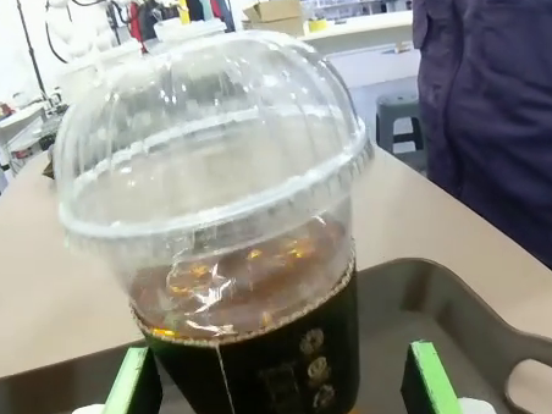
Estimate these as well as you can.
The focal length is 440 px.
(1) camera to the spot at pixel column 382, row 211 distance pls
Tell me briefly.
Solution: 38.4 centimetres or so.
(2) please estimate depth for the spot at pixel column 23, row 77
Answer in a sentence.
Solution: That's 234.8 centimetres.
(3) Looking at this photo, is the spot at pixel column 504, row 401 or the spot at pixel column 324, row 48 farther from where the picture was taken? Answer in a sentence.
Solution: The more distant is the spot at pixel column 324, row 48.
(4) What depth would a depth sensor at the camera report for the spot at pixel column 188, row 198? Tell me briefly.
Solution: 8.7 centimetres or so.
